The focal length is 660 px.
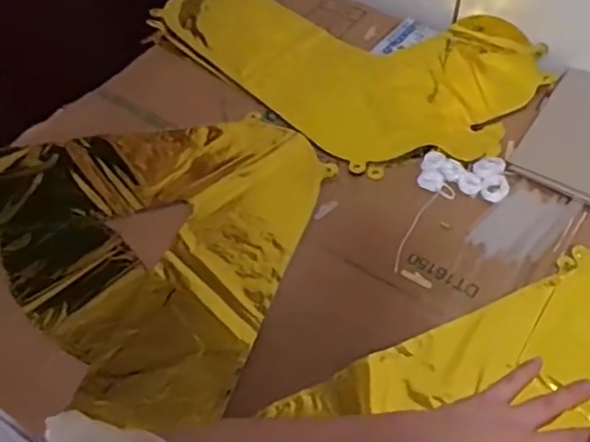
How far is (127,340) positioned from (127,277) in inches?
2.24

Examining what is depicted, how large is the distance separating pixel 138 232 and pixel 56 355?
0.124 m

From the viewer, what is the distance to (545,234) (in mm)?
568

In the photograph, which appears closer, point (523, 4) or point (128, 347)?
point (128, 347)

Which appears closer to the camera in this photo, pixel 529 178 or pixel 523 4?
pixel 529 178

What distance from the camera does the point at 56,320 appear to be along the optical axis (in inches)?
21.30

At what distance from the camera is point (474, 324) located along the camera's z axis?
1.717 ft

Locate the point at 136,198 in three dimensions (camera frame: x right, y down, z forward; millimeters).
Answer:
(-147, -20, 624)

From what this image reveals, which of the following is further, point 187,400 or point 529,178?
point 529,178

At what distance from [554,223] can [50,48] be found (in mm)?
802

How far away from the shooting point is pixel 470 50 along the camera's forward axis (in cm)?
73.4

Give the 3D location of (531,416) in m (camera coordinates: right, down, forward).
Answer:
(0.170, 0.141, 0.469)

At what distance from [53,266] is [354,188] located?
0.898ft

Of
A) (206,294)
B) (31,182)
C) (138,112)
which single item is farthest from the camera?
(138,112)

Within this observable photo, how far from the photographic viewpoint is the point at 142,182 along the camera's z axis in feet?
2.090

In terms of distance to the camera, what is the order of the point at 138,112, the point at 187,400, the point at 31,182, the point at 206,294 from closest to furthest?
the point at 187,400
the point at 206,294
the point at 31,182
the point at 138,112

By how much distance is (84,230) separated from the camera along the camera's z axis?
59.1 cm

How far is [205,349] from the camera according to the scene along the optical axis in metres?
0.522

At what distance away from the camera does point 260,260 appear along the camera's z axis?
569 mm

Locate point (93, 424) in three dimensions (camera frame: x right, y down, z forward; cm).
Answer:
(-12.5, 12.6, 41.2)

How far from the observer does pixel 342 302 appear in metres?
0.535

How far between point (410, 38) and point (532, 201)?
0.266 metres

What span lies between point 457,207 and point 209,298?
0.234 meters
